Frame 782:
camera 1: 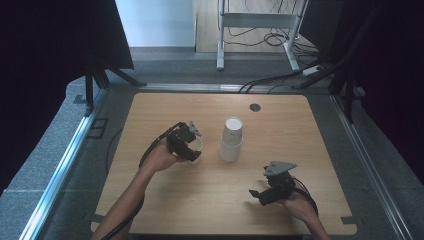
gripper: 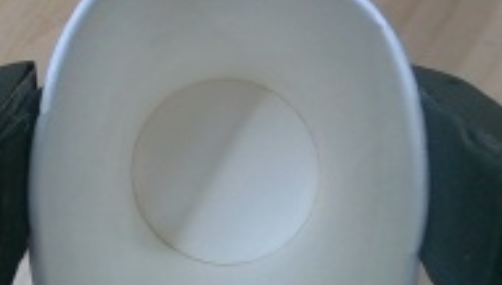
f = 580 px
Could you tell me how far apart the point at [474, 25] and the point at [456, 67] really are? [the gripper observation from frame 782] My estimate is 1.6 cm.
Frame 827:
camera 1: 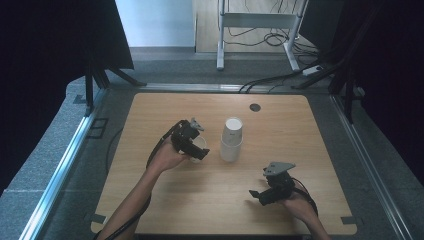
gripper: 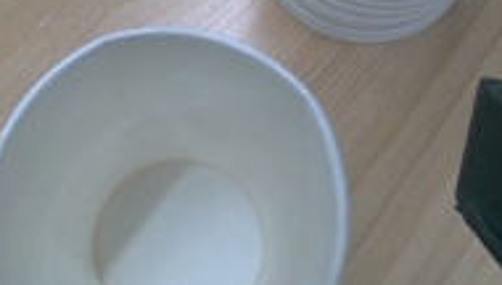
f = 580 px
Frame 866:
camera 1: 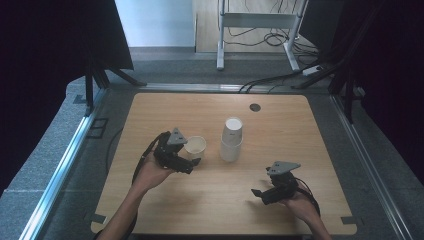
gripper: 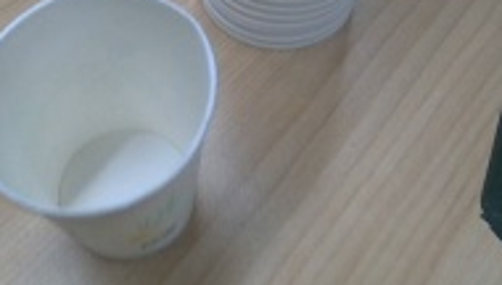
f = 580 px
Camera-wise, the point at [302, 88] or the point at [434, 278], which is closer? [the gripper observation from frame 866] the point at [434, 278]
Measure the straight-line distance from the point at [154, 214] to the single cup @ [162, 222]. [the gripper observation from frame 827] About 0.4 cm.
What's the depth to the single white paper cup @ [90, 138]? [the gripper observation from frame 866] It's 23.5 cm away.
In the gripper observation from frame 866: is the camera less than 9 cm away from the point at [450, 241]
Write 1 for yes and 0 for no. 0
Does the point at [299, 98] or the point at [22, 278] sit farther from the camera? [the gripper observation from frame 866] Probably the point at [299, 98].
